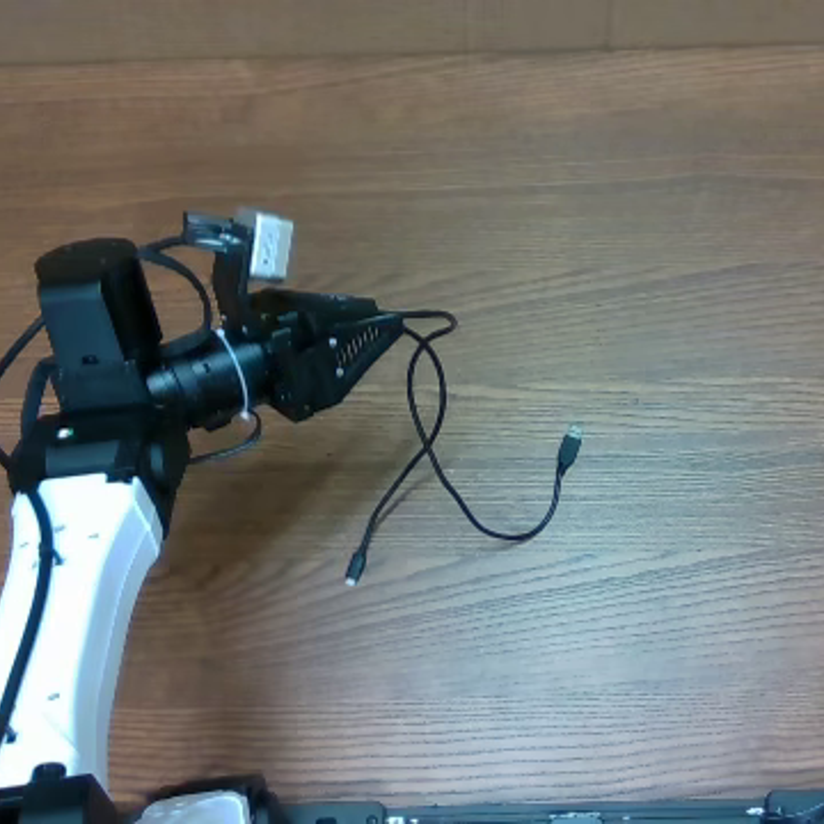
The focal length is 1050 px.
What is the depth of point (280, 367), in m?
0.646
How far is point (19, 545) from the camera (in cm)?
51.1
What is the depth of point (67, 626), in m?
0.471
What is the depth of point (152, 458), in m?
0.570
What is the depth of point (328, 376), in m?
0.679
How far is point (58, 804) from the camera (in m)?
0.401
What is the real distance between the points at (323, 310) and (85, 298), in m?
0.148
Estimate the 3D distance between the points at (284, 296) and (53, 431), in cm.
19.3
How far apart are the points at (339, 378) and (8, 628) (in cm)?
26.9
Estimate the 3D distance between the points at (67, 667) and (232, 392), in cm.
23.6
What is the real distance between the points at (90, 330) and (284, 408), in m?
0.132
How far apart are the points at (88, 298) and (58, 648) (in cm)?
20.3
